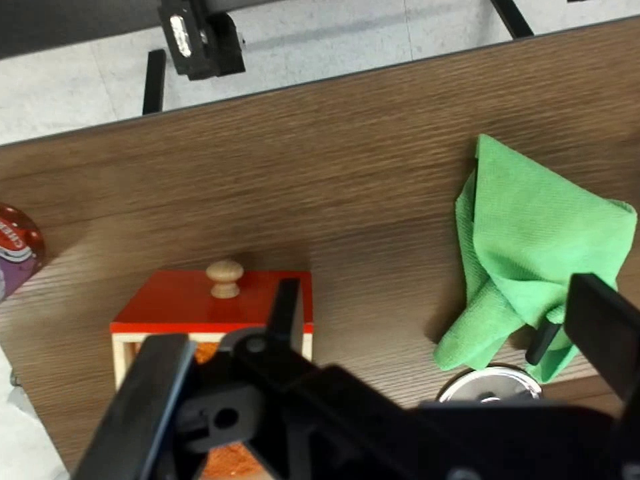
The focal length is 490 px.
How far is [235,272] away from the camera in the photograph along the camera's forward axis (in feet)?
1.099

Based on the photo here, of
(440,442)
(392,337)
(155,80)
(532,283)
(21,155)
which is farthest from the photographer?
(155,80)

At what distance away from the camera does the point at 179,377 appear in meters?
0.101

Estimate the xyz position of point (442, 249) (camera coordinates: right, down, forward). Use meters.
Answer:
(0.094, 0.007, 0.371)

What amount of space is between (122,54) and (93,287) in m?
0.788

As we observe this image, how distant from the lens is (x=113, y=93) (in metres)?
1.048

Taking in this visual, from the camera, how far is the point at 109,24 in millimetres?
295

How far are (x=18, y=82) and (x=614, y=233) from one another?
3.704ft

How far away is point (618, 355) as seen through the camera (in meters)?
0.130

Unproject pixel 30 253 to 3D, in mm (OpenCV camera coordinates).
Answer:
(-204, 9, 362)

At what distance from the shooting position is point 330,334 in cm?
40.0

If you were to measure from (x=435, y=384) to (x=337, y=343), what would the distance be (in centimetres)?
9.6

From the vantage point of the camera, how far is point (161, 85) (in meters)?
0.991

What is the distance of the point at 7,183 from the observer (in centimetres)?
36.1

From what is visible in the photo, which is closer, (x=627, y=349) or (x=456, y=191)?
(x=627, y=349)

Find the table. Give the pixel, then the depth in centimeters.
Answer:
(261, 174), 35.4 centimeters

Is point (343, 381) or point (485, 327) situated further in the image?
point (485, 327)

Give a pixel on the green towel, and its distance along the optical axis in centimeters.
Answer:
(544, 234), 29.8 centimeters

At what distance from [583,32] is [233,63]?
0.233m
